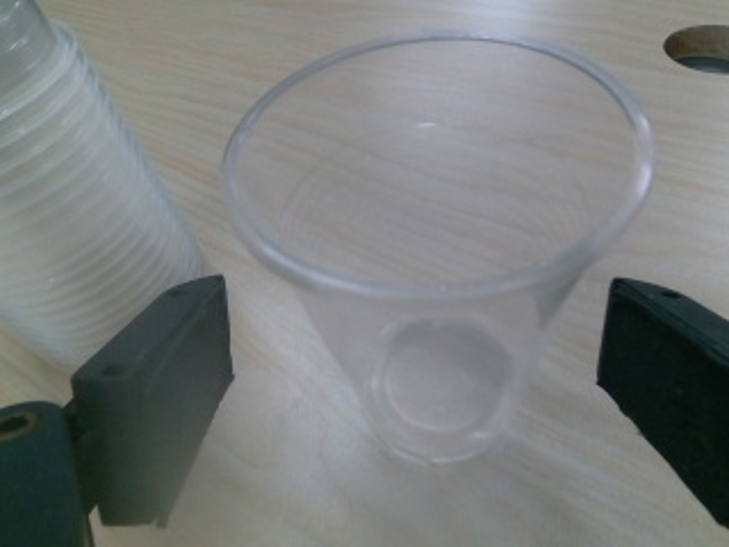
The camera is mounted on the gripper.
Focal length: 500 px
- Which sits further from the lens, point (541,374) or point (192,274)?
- Point (192,274), I'd say.
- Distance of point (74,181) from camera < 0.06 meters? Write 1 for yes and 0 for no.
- 0
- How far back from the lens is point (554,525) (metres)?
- I'd estimate 0.125 meters.
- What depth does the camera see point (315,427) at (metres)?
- 0.151 meters from the camera.
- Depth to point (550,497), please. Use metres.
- I'd say 0.129 meters.
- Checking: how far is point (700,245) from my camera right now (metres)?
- 0.173 meters from the camera.
